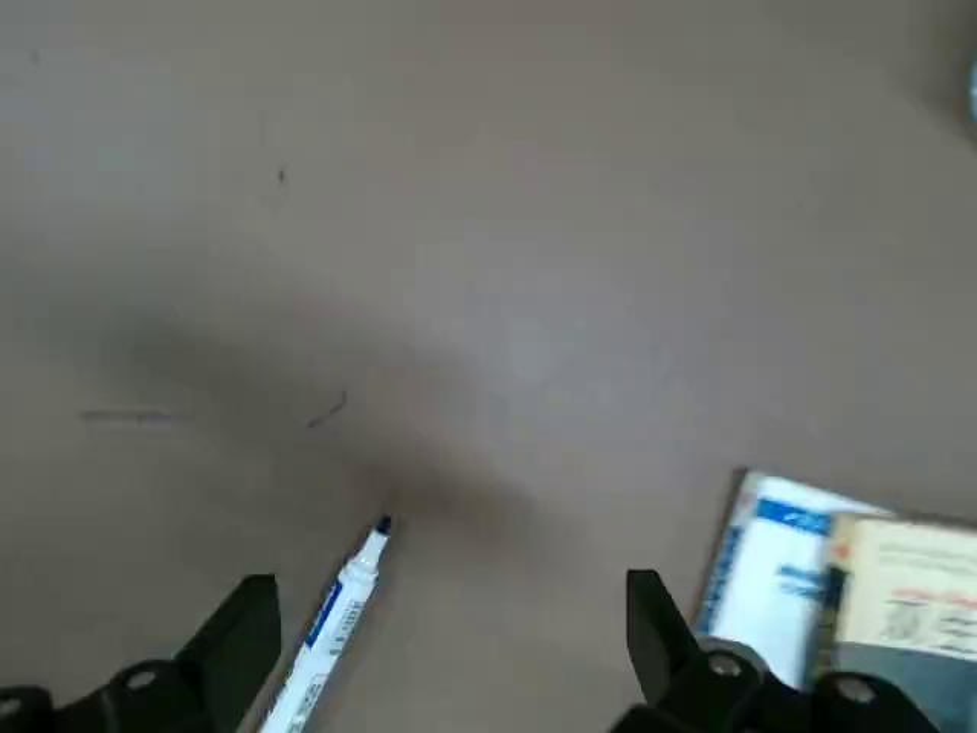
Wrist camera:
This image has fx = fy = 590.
I'm trying to aim at the marker at (338, 617) — tell me the sideways and up/down shift. Answer: Left: 5.2 centimeters, down: 5.2 centimeters
Tell me the distance from the camera to the marker at (338, 617). Answer: 23.1 centimeters
